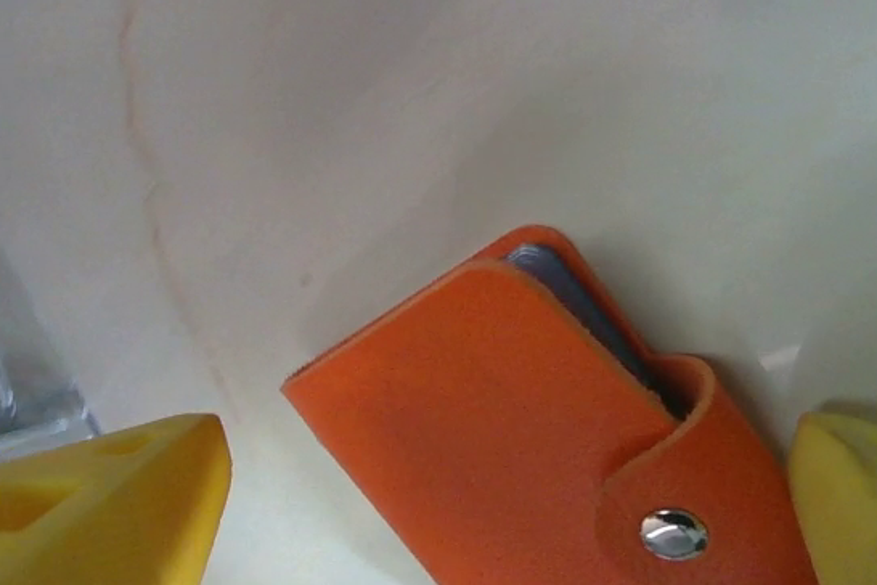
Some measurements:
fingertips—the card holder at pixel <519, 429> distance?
The card holder at pixel <519, 429> lies roughly 4 millimetres from the fingertips.
